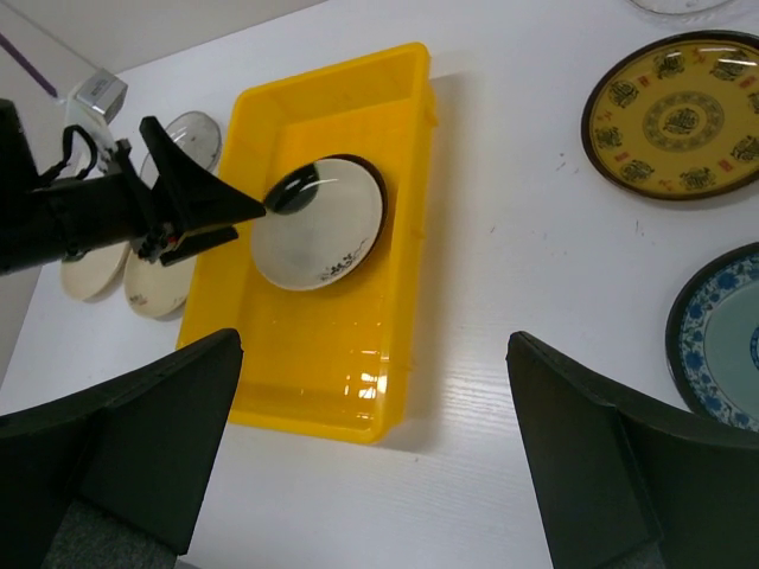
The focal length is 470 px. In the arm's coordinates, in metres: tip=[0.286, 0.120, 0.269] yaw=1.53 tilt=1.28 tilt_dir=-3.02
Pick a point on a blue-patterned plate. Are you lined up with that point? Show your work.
Blue-patterned plate: at (725, 338)
Spot straight below the gripper: (535, 411)
Offset right in the picture ≈ 0.131 m
Offset up in the picture ≈ 0.043 m
Picture right, in the arm's axes = (cos(yaw), sin(yaw)) = (cos(1.53), sin(1.53)) = (0.041, 0.999)
Picture up, in the arm's axes = (-sin(yaw), cos(yaw)) = (-0.999, 0.041)
Move = offset right * picture right + offset up * picture up = 0.131 * (0.041, 0.999) + 0.043 * (-0.999, 0.041) = (-0.038, 0.133) m
Target = tip + move = (0.286, 0.120) + (-0.038, 0.133) = (0.248, 0.253) m
Length of the move = sqrt((-0.038)^2 + 0.133^2) = 0.138 m
Lined up (within 0.02 m)? 0.138 >= 0.02, so no
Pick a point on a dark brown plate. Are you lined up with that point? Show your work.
Dark brown plate: at (678, 116)
Spot straight below the gripper: (535, 411)
Offset right in the picture ≈ 0.138 m
Offset up in the picture ≈ 0.225 m
Picture right, in the arm's axes = (cos(yaw), sin(yaw)) = (cos(1.53), sin(1.53)) = (0.041, 0.999)
Picture up, in the arm's axes = (-sin(yaw), cos(yaw)) = (-0.999, 0.041)
Move = offset right * picture right + offset up * picture up = 0.138 * (0.041, 0.999) + 0.225 * (-0.999, 0.041) = (-0.219, 0.147) m
Target = tip + move = (0.286, 0.120) + (-0.219, 0.147) = (0.067, 0.267) m
Length of the move = sqrt((-0.219)^2 + 0.147^2) = 0.264 m
Lined up (within 0.02 m)? 0.264 >= 0.02, so no
